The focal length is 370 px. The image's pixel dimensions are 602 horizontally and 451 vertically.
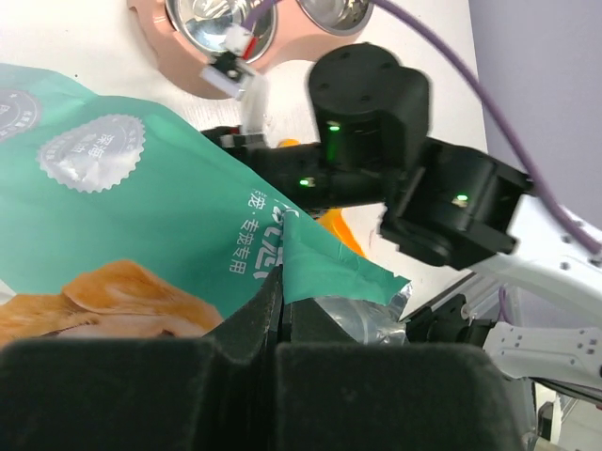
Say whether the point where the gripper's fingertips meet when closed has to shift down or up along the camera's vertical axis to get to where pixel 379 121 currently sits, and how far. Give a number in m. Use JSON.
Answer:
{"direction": "up", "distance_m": 0.080}

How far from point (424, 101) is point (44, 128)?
0.22m

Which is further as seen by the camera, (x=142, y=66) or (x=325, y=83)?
(x=142, y=66)

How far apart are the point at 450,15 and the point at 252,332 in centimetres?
73.7

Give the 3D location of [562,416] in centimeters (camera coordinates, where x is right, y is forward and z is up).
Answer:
(68.1, 96.0, -49.2)

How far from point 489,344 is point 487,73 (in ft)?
1.69

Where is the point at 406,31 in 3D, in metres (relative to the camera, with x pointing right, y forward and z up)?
(0.165, 0.583, 0.317)

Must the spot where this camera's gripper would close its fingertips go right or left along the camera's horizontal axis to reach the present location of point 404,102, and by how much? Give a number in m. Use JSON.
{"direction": "right", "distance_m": 0.062}

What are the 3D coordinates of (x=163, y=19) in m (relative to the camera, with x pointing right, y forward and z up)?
(-0.131, 0.341, 0.197)

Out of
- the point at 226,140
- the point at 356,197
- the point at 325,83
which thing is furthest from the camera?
the point at 356,197

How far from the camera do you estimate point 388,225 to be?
0.854 feet

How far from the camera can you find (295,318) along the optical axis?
0.306 feet

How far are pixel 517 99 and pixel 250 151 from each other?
640mm

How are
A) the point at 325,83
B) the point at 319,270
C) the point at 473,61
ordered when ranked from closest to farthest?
the point at 319,270 < the point at 325,83 < the point at 473,61

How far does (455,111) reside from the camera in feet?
2.18

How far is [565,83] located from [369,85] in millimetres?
605

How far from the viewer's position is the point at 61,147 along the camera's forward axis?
0.20 metres

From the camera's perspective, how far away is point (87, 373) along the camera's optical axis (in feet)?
0.10

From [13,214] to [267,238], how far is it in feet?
0.47

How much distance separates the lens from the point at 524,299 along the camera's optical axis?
0.82 meters

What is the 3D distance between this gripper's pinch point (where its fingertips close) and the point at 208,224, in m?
0.05

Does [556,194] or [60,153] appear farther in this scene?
[556,194]

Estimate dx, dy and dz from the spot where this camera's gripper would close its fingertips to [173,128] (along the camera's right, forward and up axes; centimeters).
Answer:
(-5.9, 3.6, 7.0)

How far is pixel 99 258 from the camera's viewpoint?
0.19 meters

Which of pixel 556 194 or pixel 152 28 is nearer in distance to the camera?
pixel 152 28

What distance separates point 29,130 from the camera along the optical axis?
0.21 m

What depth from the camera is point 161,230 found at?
18.0cm
